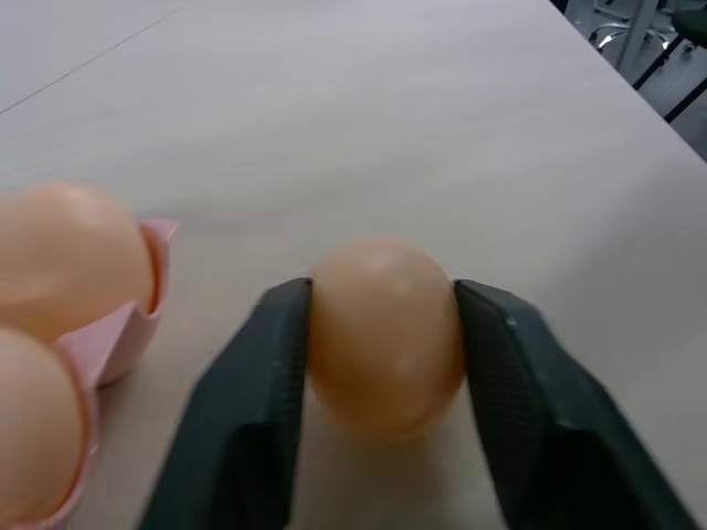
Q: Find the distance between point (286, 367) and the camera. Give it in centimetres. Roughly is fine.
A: 7 centimetres.
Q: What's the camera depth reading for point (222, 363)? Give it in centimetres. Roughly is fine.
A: 7 centimetres.
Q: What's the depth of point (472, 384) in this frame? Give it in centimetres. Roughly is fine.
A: 9 centimetres.
